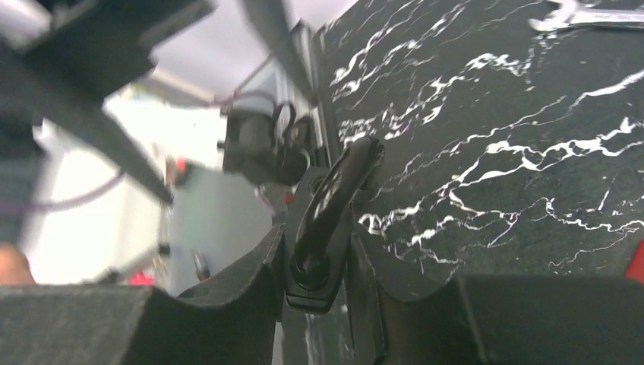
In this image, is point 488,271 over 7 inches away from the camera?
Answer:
Yes.
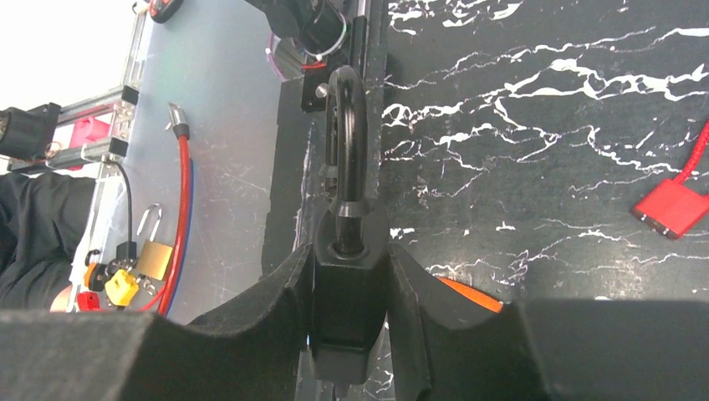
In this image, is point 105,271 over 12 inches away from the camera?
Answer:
Yes.
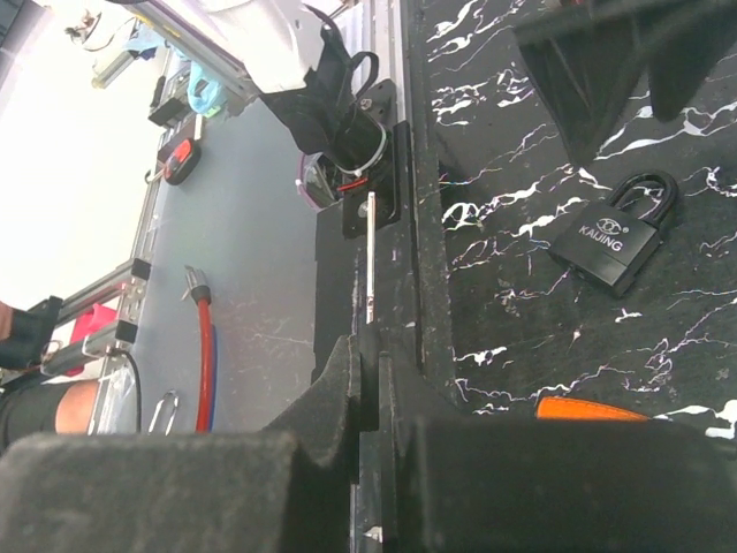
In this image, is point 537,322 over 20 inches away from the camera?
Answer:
No.
